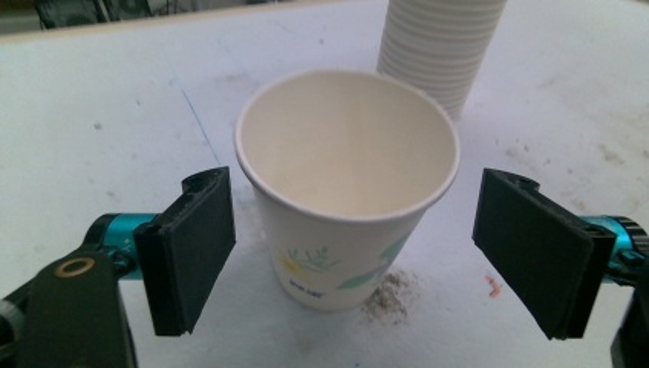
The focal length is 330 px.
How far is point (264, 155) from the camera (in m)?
0.103
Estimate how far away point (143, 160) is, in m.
0.203
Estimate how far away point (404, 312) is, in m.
0.150
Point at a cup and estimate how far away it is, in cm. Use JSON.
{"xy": [438, 31], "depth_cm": 19.7}
